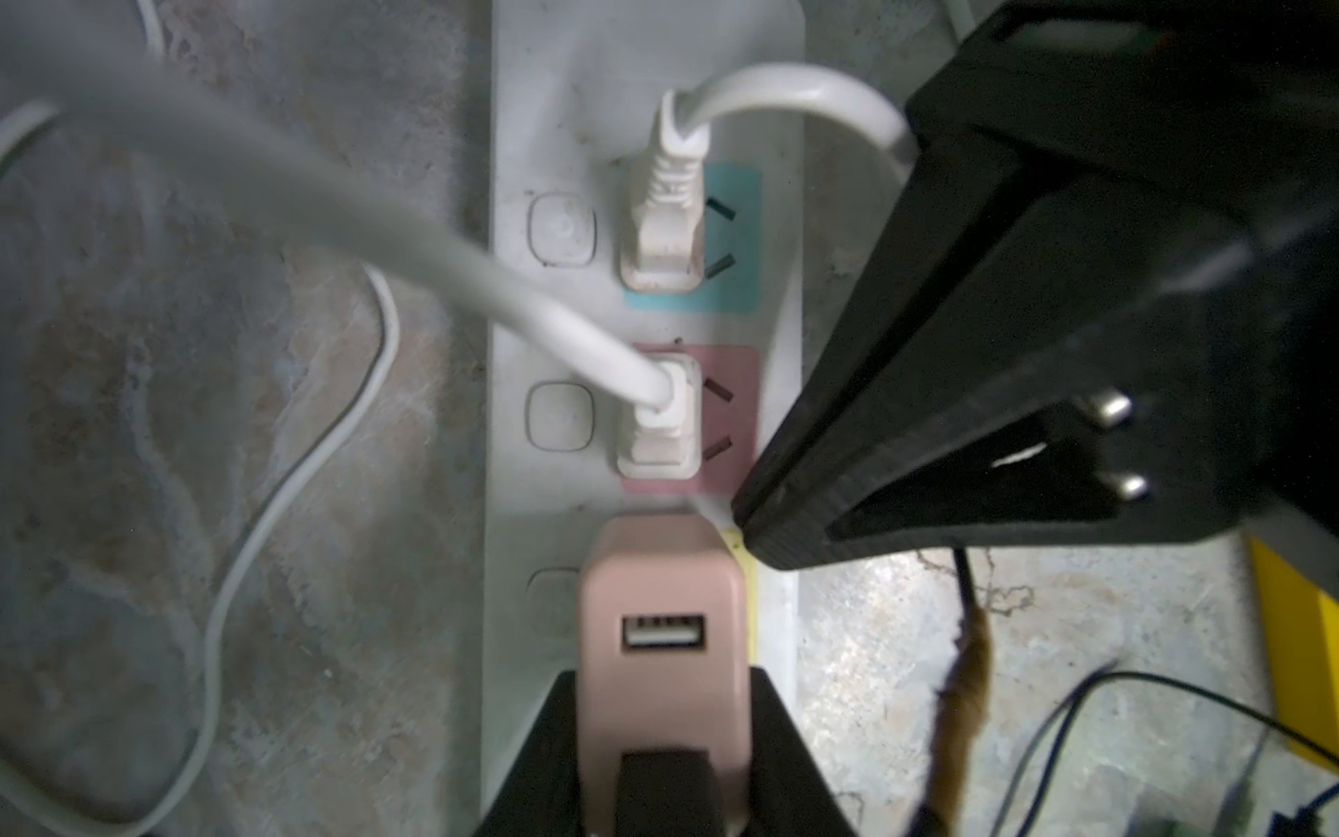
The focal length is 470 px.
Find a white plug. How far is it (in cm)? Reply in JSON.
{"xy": [662, 231], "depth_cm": 9.7}
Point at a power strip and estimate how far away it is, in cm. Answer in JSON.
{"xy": [588, 59], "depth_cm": 11.1}
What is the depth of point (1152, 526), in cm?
7.1
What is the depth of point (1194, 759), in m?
0.157
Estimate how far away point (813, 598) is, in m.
0.148
